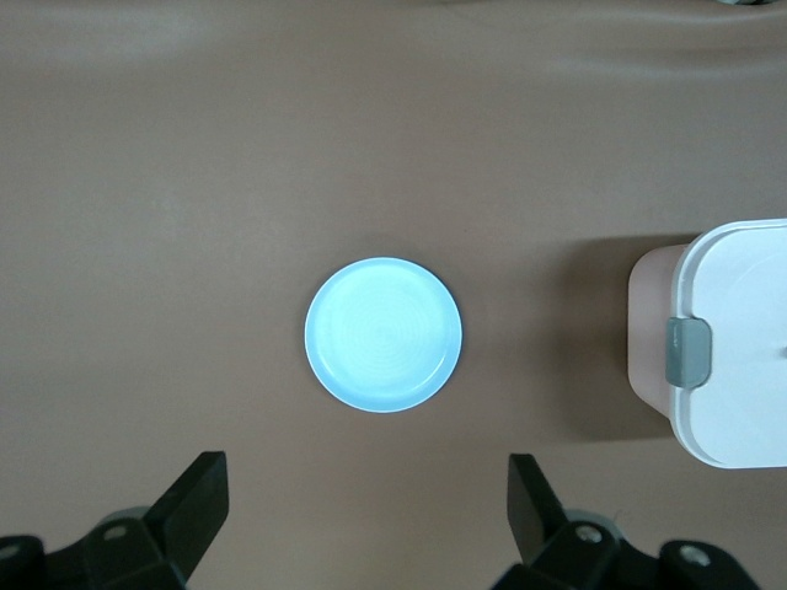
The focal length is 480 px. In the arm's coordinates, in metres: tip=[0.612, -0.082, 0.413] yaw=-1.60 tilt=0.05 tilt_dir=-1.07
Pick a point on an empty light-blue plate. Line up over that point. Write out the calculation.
Empty light-blue plate: pixel (383, 333)
Where the gripper would land: (374, 330)
Gap right in the picture ~ 0.010 m
Gap up in the picture ~ -0.004 m
Picture right, in the arm's axes = (cos(yaw), sin(yaw)) = (cos(-1.60), sin(-1.60)) = (-0.029, -1.000)
Picture up, in the arm's axes = (-sin(yaw), cos(yaw)) = (1.000, -0.029)
Move = gap right * picture right + gap up * picture up = 0.010 * (-0.029, -1.000) + (-0.004) * (1.000, -0.029) = (-0.004, -0.010) m
Goal = tip + move = (0.612, -0.082) + (-0.004, -0.010) = (0.608, -0.092) m
Distance to move = sqrt((-0.004)**2 + (-0.010)**2) = 0.011 m
Lined up before the move (within 0.02 m)? 0.011 < 0.02, so yes
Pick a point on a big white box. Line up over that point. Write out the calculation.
Big white box: pixel (738, 344)
Where the gripper would land: (374, 330)
Gap right in the picture ~ 0.339 m
Gap up in the picture ~ -0.002 m
Picture right, in the arm's axes = (cos(yaw), sin(yaw)) = (cos(-1.60), sin(-1.60)) = (-0.029, -1.000)
Picture up, in the arm's axes = (-sin(yaw), cos(yaw)) = (1.000, -0.029)
Move = gap right * picture right + gap up * picture up = 0.339 * (-0.029, -1.000) + (-0.002) * (1.000, -0.029) = (-0.012, -0.339) m
Goal = tip + move = (0.612, -0.082) + (-0.012, -0.339) = (0.600, -0.421) m
Distance to move = sqrt((-0.012)**2 + (-0.339)**2) = 0.339 m
Lined up before the move (within 0.02 m)? 0.339 >= 0.02, so no
